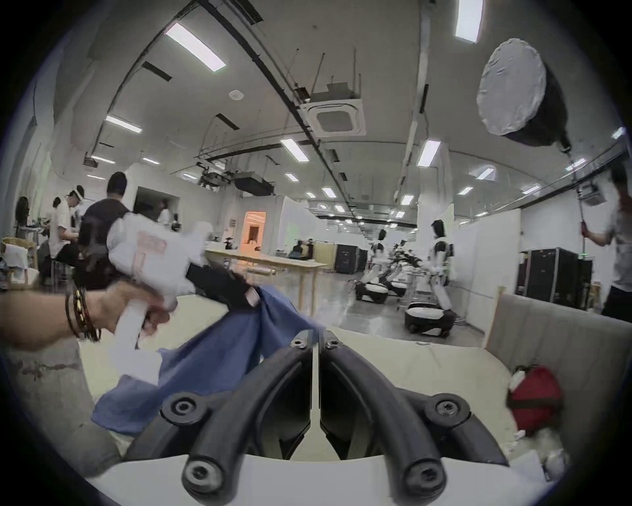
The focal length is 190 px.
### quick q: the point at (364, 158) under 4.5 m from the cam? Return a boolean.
false

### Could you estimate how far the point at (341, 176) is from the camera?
The camera is 9.0 m from the point at (341, 176).

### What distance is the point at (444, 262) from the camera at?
Roughly 2.0 m from the viewpoint.

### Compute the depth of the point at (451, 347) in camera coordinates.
0.8 m.

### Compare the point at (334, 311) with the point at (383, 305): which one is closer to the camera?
The nearer one is the point at (334, 311).

